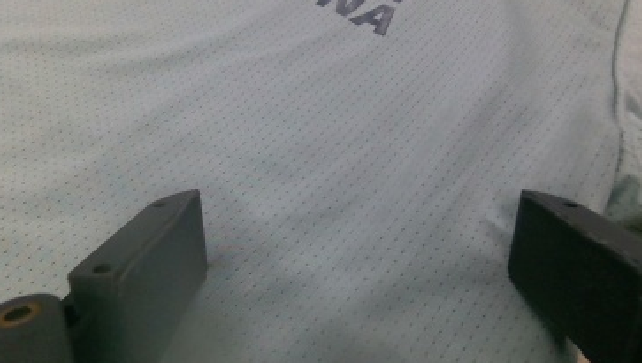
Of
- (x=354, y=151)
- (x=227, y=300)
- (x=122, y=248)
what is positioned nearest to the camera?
(x=122, y=248)

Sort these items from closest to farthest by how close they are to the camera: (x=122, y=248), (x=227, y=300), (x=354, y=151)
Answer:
(x=122, y=248) < (x=227, y=300) < (x=354, y=151)

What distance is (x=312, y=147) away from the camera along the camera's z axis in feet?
0.483

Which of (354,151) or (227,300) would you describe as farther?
(354,151)

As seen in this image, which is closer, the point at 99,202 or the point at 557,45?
the point at 99,202

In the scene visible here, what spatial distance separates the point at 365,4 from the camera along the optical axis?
19.3cm

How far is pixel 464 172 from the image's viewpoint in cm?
13.4

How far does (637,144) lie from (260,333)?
0.146 m

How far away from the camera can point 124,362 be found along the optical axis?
0.216 feet

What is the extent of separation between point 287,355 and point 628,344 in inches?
2.72

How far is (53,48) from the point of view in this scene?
17.7 cm

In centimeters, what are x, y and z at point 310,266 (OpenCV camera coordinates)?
(-0.3, 2.4, 10.9)

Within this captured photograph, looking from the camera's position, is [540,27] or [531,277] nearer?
[531,277]

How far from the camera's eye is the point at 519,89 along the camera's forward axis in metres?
0.165

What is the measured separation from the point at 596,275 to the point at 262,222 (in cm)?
8.7

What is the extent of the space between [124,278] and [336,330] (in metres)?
0.052

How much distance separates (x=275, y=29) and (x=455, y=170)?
110 mm

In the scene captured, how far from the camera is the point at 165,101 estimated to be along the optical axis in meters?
0.163

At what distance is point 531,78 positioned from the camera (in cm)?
16.9

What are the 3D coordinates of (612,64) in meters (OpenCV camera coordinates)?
(0.131, -0.053, 0.172)

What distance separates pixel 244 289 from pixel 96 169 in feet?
0.250

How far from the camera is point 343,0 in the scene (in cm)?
19.5

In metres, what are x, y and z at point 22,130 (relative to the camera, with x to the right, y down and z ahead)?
(-0.118, -0.020, 0.151)
